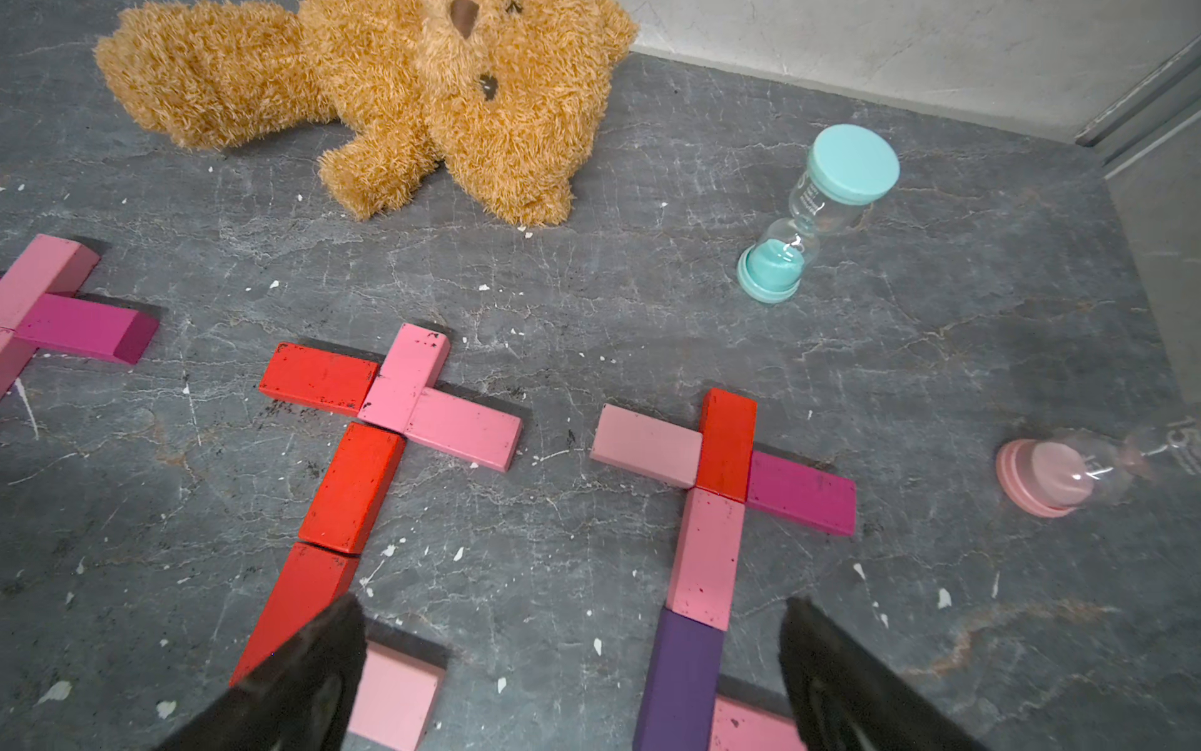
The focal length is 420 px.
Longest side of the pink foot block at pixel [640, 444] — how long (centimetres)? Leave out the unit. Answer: 6.0
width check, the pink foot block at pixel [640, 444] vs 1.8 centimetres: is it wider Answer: Yes
